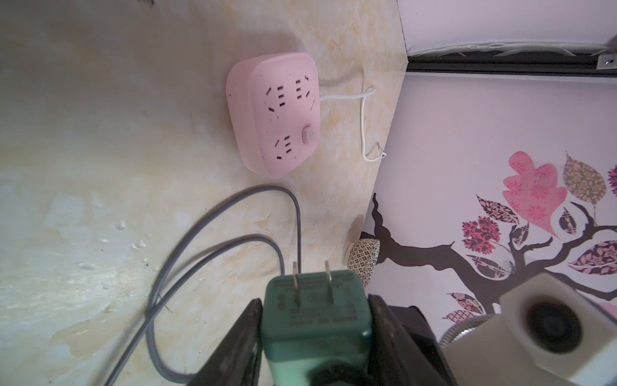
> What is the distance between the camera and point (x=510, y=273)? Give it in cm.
51.9 cm
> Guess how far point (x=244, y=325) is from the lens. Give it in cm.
8.1 cm
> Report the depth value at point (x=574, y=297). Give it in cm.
10.1 cm
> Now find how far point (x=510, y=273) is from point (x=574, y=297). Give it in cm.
56.3 cm
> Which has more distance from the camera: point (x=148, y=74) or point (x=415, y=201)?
point (x=415, y=201)
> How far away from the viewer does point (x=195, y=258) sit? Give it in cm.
19.5 cm
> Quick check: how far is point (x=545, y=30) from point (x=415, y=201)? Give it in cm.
44.8 cm
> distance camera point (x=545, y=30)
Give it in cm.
46.8 cm
